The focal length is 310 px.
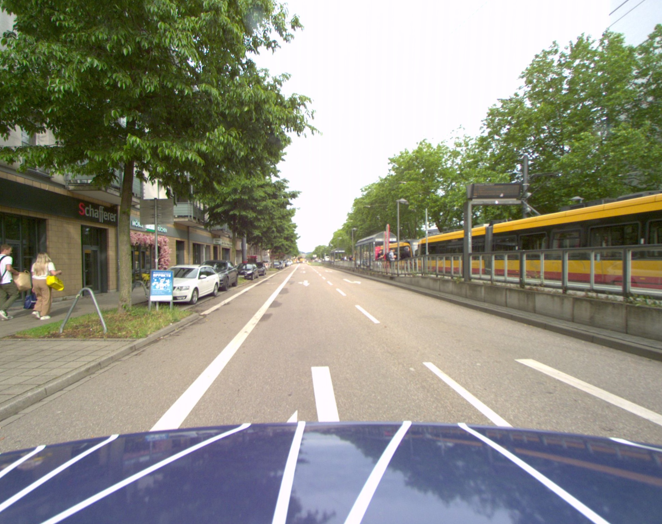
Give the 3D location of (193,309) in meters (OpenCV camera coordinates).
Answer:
(-5.16, 1.76, 11.18)

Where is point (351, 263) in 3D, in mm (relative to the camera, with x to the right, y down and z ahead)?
(2113, 188, 35868)

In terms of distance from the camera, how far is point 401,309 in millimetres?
10246

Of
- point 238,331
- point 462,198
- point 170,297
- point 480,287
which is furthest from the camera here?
point 462,198

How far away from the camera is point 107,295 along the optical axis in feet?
43.9

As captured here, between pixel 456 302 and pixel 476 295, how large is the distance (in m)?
0.86

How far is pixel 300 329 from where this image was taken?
303 inches

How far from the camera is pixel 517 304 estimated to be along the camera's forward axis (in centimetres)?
816

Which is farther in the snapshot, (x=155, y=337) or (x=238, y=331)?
(x=238, y=331)

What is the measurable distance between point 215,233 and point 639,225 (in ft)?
92.7

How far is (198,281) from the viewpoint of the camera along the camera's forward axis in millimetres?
11924

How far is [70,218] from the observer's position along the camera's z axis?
11.0 meters

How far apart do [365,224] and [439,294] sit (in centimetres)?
5797

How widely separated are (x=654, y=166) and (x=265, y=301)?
33315 millimetres

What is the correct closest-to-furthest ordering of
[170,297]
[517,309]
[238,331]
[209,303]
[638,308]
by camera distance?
[638,308]
[238,331]
[517,309]
[170,297]
[209,303]

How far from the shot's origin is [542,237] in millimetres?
19054

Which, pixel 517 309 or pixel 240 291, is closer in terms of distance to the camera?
pixel 517 309

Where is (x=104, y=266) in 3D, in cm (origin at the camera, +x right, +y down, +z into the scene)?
(-1047, 20, 1343)

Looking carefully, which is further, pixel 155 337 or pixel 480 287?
pixel 480 287

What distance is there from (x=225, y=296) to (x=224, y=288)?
922mm

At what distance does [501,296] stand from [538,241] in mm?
12996

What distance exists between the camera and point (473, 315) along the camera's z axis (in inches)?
352

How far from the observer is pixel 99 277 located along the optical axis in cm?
1329
